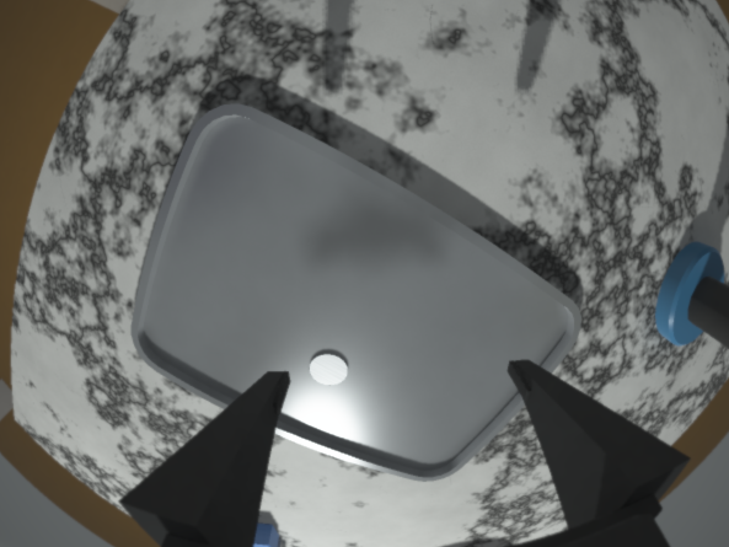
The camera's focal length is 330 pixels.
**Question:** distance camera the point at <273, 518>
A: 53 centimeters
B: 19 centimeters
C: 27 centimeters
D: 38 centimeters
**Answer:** C: 27 centimeters

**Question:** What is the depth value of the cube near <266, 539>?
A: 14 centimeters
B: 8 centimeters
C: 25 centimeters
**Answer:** C: 25 centimeters

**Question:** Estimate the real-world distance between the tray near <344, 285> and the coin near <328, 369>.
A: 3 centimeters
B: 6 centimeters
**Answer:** B: 6 centimeters

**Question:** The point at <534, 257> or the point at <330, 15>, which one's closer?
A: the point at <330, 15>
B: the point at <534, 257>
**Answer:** A: the point at <330, 15>

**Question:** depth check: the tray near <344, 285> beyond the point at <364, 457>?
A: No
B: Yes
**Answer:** A: No

